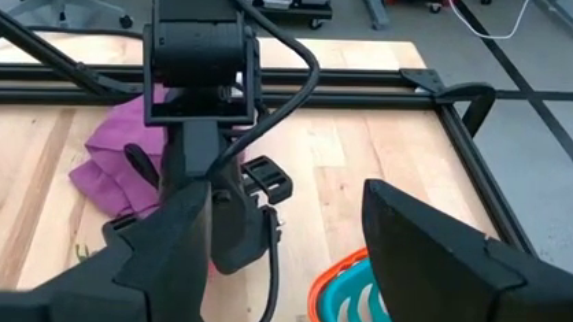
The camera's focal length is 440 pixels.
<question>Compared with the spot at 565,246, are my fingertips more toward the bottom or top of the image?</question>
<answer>top</answer>
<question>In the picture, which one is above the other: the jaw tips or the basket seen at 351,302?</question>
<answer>the jaw tips</answer>
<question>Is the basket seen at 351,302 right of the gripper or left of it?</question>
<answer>right</answer>
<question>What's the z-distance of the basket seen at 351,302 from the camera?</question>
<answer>420 mm</answer>
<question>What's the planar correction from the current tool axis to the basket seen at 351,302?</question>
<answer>right by 92 mm / down by 252 mm</answer>
